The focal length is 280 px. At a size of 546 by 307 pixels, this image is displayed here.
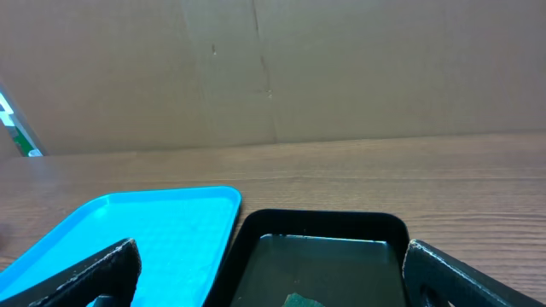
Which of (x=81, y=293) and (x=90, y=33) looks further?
(x=90, y=33)

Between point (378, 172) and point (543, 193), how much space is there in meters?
0.21

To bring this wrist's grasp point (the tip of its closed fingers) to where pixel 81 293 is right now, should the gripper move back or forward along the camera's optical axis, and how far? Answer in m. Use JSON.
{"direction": "back", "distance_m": 0.028}

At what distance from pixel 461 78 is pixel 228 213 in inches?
19.34

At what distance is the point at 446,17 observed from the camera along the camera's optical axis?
477mm

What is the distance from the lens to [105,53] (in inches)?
25.54

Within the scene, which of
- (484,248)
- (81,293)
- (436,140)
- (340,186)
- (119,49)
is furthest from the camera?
(119,49)

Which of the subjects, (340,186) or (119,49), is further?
(119,49)

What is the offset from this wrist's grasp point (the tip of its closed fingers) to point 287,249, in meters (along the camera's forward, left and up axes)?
(0.247, -0.022, -0.085)

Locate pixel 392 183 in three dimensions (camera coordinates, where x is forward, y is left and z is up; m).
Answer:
(0.441, -0.194, -0.050)

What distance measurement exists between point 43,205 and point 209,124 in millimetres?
377

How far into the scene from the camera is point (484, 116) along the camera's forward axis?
53.5 centimetres

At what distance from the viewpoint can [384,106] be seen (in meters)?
0.57

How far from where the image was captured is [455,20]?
47.6 centimetres

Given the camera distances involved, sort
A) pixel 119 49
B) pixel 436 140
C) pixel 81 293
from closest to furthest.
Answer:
1. pixel 81 293
2. pixel 436 140
3. pixel 119 49

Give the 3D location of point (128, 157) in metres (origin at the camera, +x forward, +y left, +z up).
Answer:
(0.732, 0.378, -0.013)

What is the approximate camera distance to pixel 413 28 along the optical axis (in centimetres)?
49.5

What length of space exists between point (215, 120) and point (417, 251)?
2.027 ft

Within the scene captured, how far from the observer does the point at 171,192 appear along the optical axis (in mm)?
496

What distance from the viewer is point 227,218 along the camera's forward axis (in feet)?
1.38

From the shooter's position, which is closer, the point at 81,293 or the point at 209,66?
the point at 81,293

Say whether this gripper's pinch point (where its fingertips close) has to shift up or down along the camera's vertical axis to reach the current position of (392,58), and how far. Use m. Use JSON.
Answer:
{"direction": "up", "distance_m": 0.214}

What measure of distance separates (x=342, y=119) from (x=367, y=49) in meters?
0.15

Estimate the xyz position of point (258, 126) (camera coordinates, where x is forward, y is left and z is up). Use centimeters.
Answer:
(65.2, 2.9, 6.1)

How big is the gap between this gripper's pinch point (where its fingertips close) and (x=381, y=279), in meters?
0.24

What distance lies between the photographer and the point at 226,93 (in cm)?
63.0

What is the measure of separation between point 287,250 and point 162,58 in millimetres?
511
